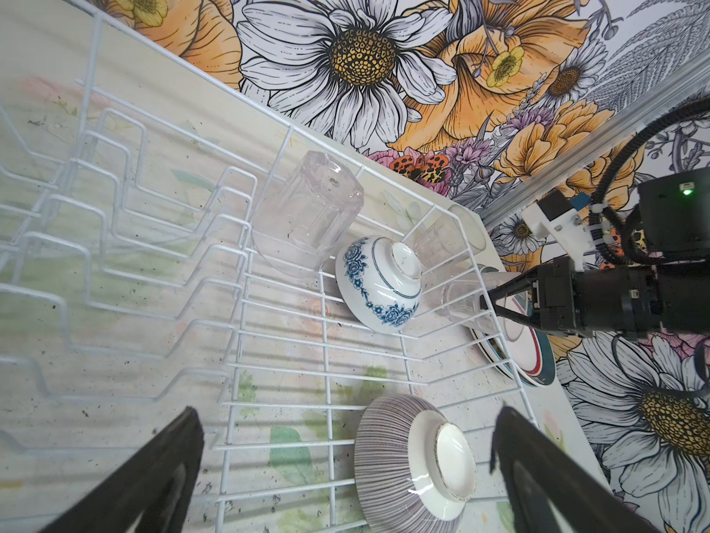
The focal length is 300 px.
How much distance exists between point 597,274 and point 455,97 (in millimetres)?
387

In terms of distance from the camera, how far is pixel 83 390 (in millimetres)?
189

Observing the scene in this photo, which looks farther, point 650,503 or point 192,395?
point 650,503

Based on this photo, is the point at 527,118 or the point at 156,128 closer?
the point at 156,128

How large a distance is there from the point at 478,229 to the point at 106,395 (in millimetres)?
753

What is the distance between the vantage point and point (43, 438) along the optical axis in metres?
0.170

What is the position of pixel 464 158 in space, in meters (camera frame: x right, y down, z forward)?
(0.246, -0.228, 0.671)

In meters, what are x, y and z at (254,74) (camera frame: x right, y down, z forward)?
(-0.151, -0.269, 0.436)

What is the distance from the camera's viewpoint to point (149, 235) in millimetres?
258

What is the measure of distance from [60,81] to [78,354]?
24.8 cm

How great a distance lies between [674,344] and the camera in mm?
565

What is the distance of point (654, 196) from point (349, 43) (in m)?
0.400

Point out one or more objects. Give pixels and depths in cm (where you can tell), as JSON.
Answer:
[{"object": "upturned clear tumbler", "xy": [304, 216]}, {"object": "upturned ribbed bowl", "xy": [406, 461], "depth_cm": 22.9}]

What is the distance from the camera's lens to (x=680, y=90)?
590mm

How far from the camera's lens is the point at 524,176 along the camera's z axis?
0.769 m

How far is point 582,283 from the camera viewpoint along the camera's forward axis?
0.296m

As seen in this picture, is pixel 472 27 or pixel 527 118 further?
pixel 527 118

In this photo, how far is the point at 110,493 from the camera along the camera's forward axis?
62 millimetres
